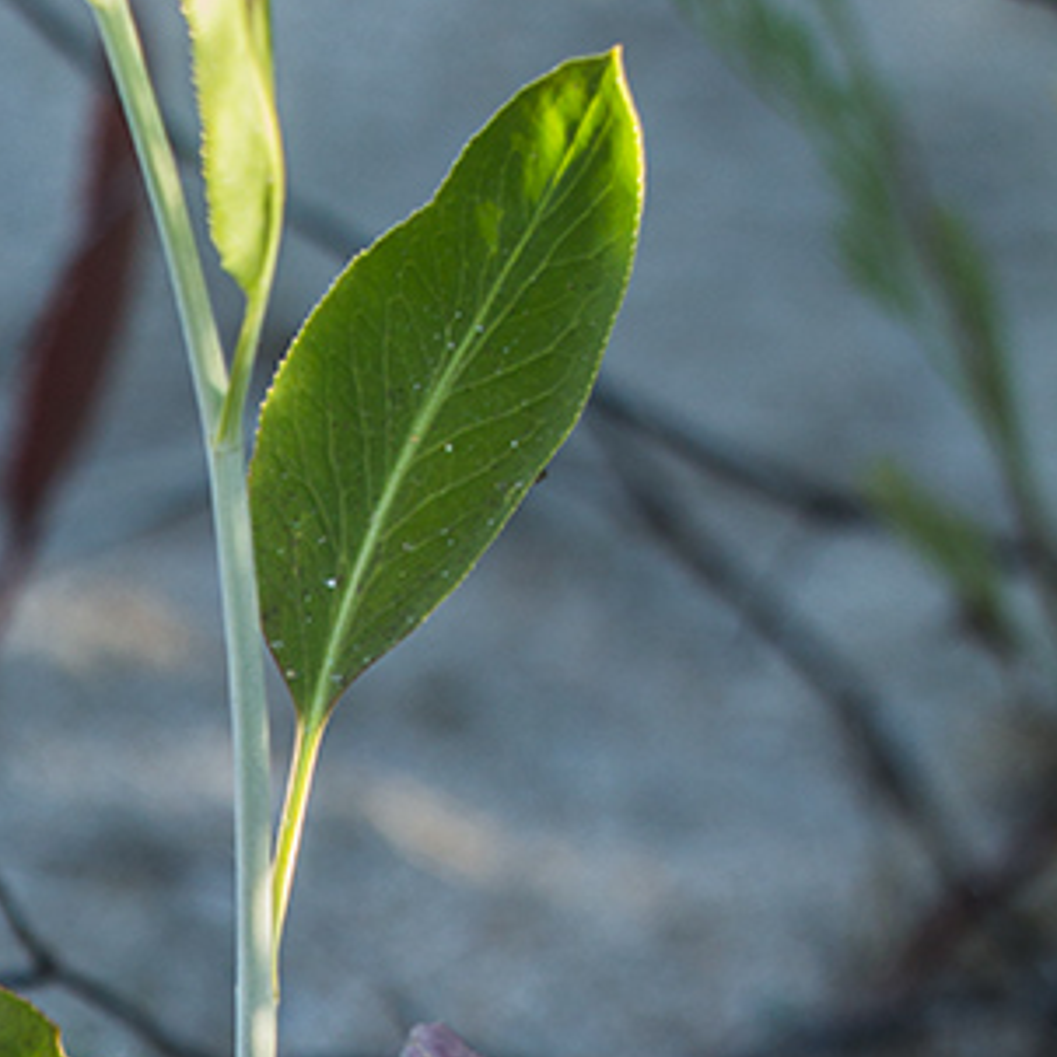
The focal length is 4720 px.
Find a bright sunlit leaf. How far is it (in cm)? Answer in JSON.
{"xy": [442, 379], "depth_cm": 32.5}
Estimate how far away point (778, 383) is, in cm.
68.4
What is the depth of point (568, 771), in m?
0.604
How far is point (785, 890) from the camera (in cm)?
57.0
